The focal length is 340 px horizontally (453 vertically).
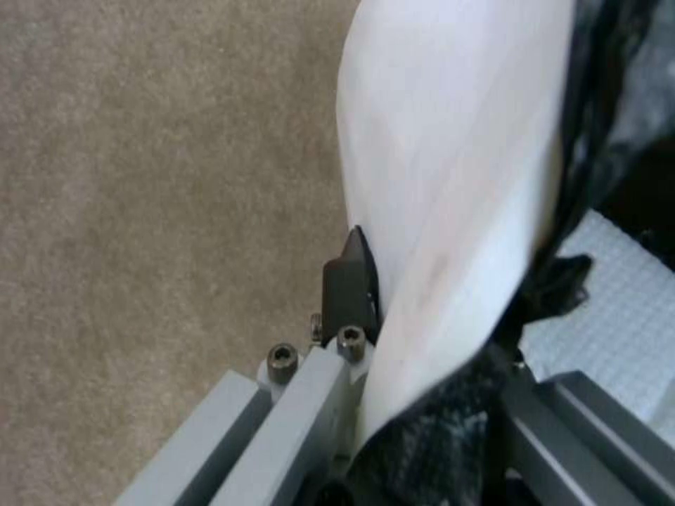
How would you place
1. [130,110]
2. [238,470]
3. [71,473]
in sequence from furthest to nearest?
[130,110], [71,473], [238,470]

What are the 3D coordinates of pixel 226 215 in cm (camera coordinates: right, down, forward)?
(-11.2, -2.7, 34.7)

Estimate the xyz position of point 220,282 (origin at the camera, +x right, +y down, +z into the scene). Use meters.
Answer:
(-0.115, 0.023, 0.339)

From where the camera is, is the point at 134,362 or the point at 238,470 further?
the point at 134,362

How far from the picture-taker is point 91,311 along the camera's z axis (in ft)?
0.98

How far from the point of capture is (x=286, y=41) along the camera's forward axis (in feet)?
1.27

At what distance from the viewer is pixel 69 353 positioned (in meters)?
0.29

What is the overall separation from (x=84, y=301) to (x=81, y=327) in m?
0.02

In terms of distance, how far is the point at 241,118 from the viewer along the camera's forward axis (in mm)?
361

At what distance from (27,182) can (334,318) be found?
32.9 centimetres

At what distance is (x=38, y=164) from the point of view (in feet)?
0.97

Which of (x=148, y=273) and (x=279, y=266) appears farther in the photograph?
(x=279, y=266)

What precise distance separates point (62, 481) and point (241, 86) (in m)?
0.31

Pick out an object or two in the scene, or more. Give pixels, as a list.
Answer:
- black liner (598, 126)

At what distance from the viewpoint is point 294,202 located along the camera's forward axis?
0.37 meters

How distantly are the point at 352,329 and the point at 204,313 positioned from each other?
0.879ft

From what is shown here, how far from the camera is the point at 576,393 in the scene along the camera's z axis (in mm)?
76

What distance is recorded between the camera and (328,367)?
82mm
